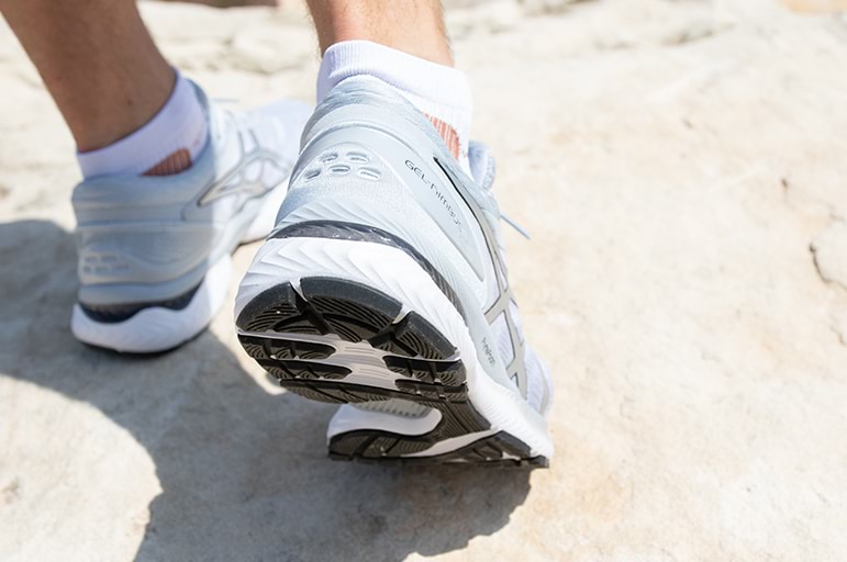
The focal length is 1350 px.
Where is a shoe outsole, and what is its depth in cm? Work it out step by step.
Position in the image: (392, 347)
Opposite edges: (256, 296), (544, 465)
Span in the image = sqrt((544 - 256)**2 + (465 - 296)**2) = 334 px
True span ~ 13.2 cm
Distance = focal length * true span / span in the image = 1350 * 13.2 / 334 = 53.4 cm
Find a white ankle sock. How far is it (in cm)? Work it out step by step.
Position in the image: (410, 82)
Opposite edges: (327, 48), (471, 117)
Span in the image = sqrt((471 - 327)**2 + (117 - 48)**2) = 160 px
True span ~ 7.3 cm
Distance = focal length * true span / span in the image = 1350 * 7.3 / 160 = 61.6 cm
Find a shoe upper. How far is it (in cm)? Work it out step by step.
Position in the image: (418, 212)
Opposite edges: (325, 100), (549, 403)
Span in the image = sqrt((549 - 325)**2 + (403 - 100)**2) = 377 px
True span ~ 16.0 cm
Distance = focal length * true span / span in the image = 1350 * 16.0 / 377 = 57.3 cm
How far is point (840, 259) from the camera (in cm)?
80.2
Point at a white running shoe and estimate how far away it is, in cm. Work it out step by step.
Position in the image: (393, 294)
Opposite edges: (324, 103), (456, 459)
Span in the image = sqrt((456 - 324)**2 + (459 - 103)**2) = 380 px
True span ~ 15.5 cm
Distance = focal length * true span / span in the image = 1350 * 15.5 / 380 = 55.1 cm
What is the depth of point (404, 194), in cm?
55.3
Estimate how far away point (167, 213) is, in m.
0.805
